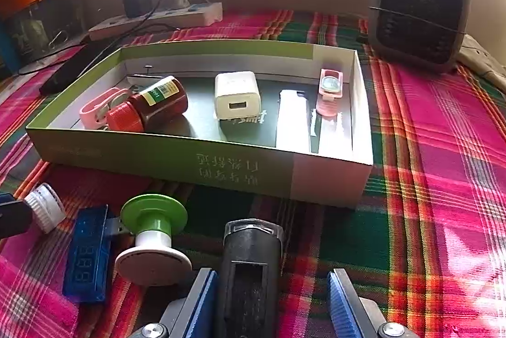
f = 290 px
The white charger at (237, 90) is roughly 1.2 in across.
